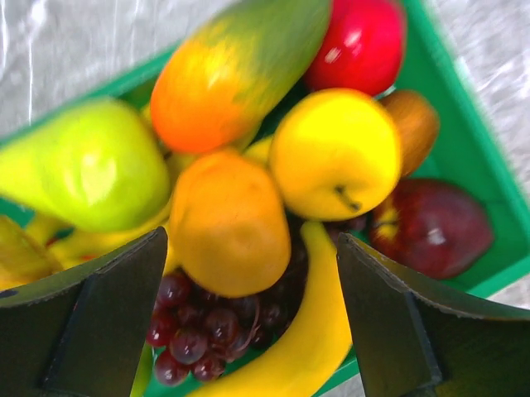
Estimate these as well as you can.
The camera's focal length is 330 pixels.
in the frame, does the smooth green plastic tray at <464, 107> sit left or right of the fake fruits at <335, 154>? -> right
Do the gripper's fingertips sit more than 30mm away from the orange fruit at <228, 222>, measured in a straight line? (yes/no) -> No.
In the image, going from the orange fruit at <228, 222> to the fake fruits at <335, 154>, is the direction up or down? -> up
